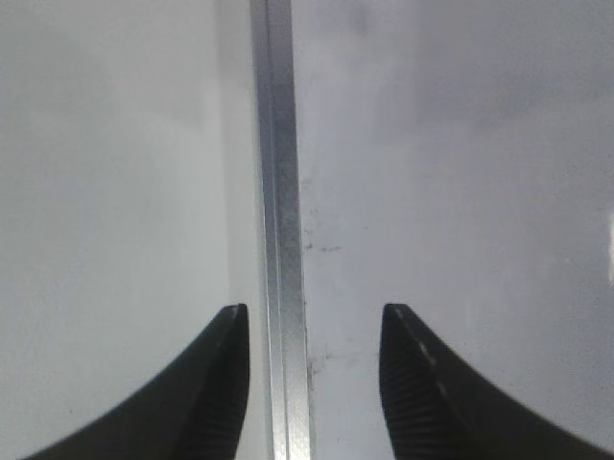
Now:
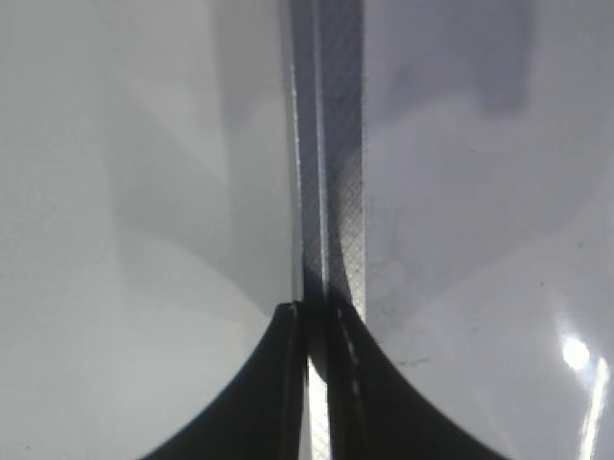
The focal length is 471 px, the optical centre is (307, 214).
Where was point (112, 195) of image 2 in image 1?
[159, 125]
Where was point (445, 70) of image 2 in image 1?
[337, 72]
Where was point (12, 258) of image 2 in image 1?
[101, 156]
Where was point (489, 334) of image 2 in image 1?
[375, 229]
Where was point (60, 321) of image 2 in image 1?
[120, 197]
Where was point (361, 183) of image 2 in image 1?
[293, 126]
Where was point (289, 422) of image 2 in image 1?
on the gripper
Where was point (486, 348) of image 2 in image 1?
[374, 238]
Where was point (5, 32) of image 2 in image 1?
[118, 40]
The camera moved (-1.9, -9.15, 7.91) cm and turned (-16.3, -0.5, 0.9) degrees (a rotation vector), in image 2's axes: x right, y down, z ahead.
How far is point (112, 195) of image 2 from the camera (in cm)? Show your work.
Match in image 1: (159, 125)
Lens distortion: small
With the camera's turn undone = (159, 125) rotated by (16.3, 0.5, -0.9) degrees = (146, -23)
Parallax in y = -23 − 195 = -218 px
Pixels from centre = -23 − 214 = -237 px
Depth = (focal length × move down − pixels from centre × move ahead) / parallax = (471 × (-9.15) − (-237) × 7.91) / (-218) = (-4309.65 − (-1874.67)) / (-218) = -2434.98 / (-218) = 11.2 cm
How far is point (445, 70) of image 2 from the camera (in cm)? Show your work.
Match in image 1: (337, 72)
Lens distortion: small
With the camera's turn undone = (337, 72) rotated by (16.3, 0.5, -0.9) degrees = (342, -94)
Parallax in y = -94 − 70 = -164 px
Pixels from centre = -94 − 214 = -308 px
Depth = (focal length × move down − pixels from centre × move ahead) / parallax = (471 × (-9.15) − (-308) × 7.91) / (-164) = (-4309.65 − (-2436.28)) / (-164) = -1873.37 / (-164) = 11.4 cm
